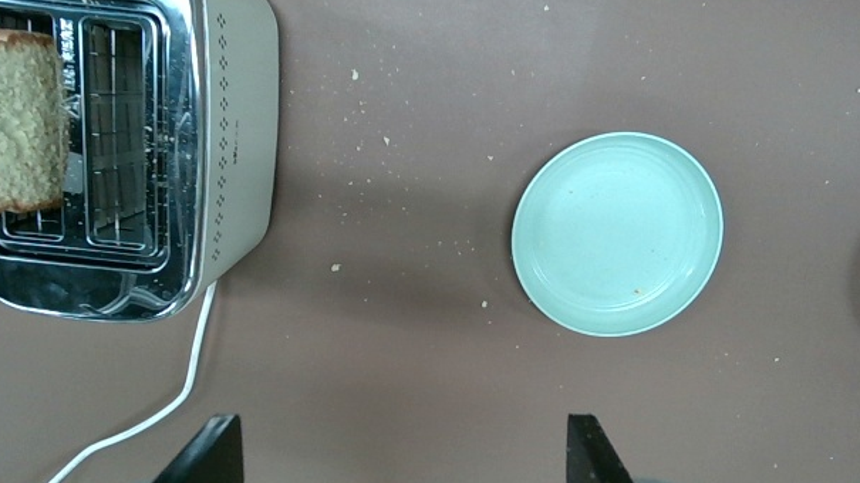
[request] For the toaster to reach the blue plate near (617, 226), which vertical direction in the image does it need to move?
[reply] down
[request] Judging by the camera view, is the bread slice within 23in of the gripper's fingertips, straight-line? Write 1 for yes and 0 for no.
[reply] 1
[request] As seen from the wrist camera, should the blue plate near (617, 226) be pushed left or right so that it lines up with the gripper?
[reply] left
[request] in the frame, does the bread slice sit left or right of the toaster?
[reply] left
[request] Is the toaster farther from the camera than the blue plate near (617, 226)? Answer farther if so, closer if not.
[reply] closer
